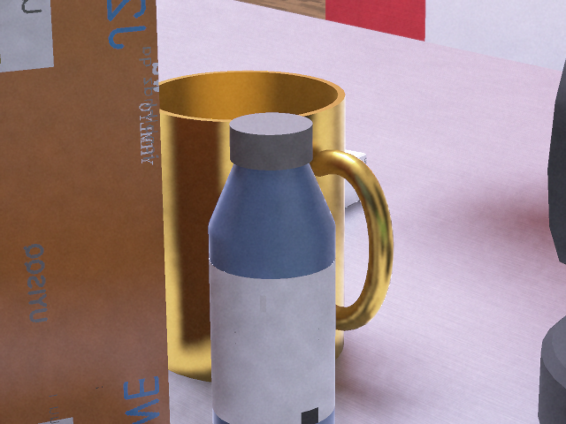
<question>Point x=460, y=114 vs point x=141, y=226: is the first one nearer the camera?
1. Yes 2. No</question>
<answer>2. No</answer>
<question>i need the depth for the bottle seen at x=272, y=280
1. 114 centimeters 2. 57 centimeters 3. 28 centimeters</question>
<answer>2. 57 centimeters</answer>
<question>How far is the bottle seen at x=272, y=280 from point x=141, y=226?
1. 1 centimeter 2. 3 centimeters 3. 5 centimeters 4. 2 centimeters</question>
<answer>3. 5 centimeters</answer>
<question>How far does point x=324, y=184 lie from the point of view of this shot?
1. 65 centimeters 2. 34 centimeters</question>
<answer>1. 65 centimeters</answer>
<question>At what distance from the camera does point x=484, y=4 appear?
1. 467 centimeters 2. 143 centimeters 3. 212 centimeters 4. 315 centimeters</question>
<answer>3. 212 centimeters</answer>
